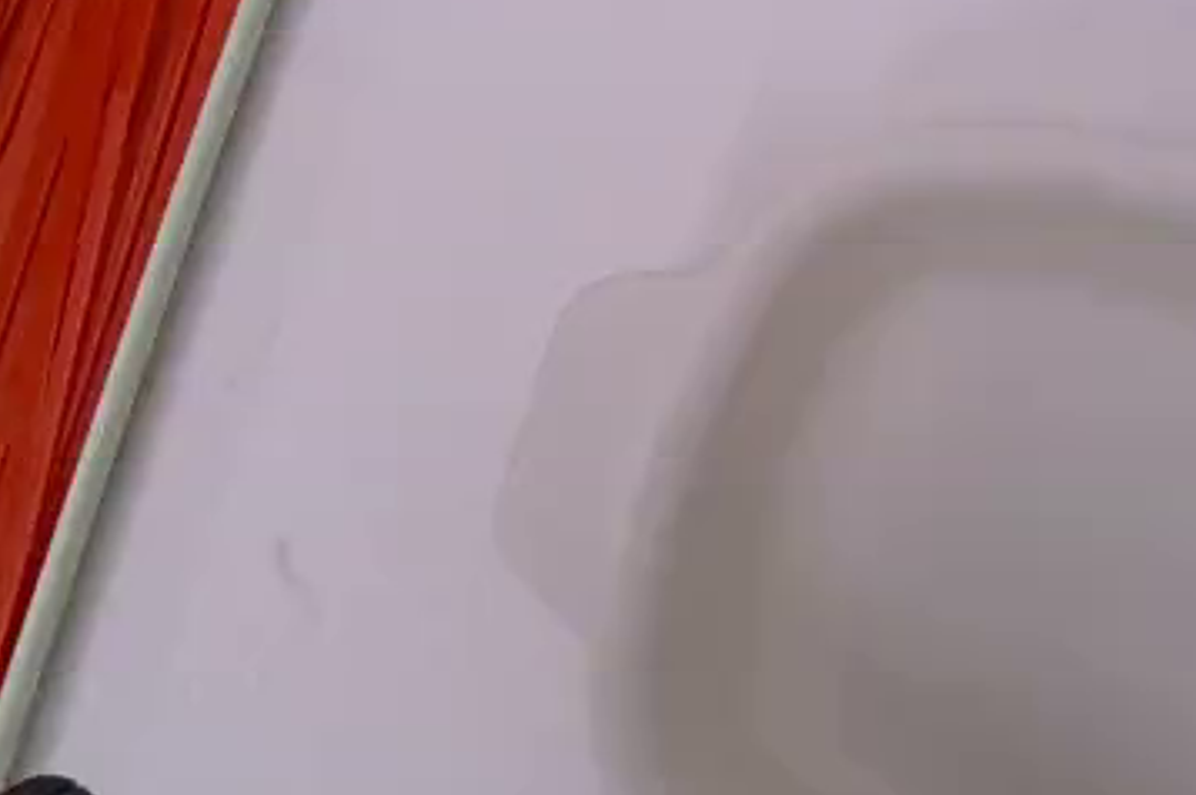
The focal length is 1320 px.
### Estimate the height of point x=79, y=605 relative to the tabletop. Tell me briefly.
Its height is 0.0 cm.

